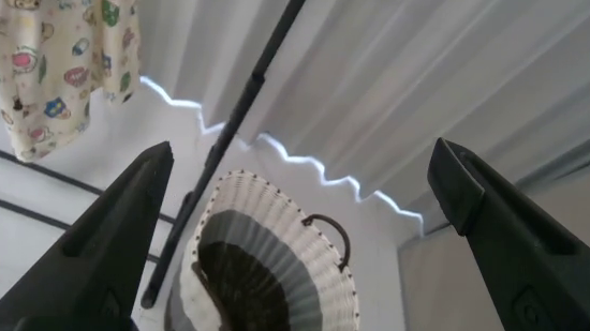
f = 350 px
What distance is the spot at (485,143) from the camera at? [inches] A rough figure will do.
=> Maybe 55 inches.
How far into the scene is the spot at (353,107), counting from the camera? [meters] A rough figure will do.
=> Somewhere near 1.35 meters.
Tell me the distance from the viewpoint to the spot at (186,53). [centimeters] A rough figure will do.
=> 124 centimeters.
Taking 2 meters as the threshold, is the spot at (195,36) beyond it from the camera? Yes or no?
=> no
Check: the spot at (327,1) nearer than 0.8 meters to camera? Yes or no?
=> no
